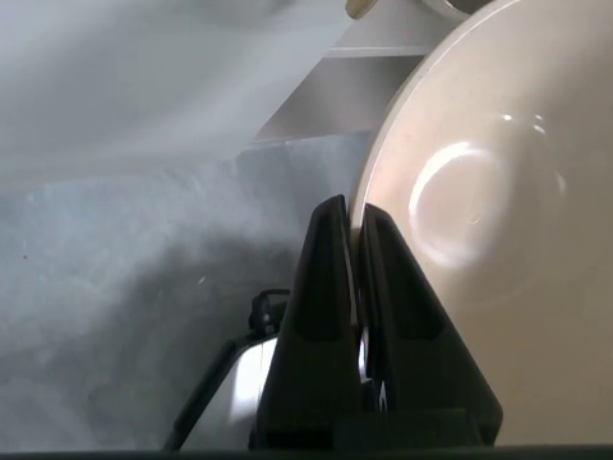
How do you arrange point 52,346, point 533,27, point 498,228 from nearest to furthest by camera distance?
point 533,27 → point 498,228 → point 52,346

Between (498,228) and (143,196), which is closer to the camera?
(498,228)

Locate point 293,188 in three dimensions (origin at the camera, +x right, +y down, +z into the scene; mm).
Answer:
(-24, -77, 770)

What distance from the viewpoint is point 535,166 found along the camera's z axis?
172mm

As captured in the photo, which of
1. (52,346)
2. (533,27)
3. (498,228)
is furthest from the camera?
(52,346)

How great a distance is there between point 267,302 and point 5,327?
395 millimetres

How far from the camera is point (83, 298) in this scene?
2.102 ft

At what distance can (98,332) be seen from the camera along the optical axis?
25.58 inches

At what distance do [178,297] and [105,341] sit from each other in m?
0.126

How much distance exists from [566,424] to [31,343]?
0.690 meters

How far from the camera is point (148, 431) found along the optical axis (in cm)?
68.0

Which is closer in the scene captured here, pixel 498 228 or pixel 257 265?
pixel 498 228

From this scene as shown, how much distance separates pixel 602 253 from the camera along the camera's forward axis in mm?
170

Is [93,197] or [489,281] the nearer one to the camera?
[489,281]

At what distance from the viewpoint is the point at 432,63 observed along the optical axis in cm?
12.3

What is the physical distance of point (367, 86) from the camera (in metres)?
0.688

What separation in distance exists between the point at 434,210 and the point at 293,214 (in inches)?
23.87

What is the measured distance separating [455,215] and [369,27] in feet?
0.878

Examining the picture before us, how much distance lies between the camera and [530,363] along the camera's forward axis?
0.529 feet

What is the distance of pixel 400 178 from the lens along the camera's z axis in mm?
157

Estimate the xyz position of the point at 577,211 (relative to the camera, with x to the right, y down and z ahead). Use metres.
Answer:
(0.116, -0.008, 0.172)

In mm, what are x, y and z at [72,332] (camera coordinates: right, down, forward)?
(-354, 156, 635)

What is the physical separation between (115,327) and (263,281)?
24.9cm
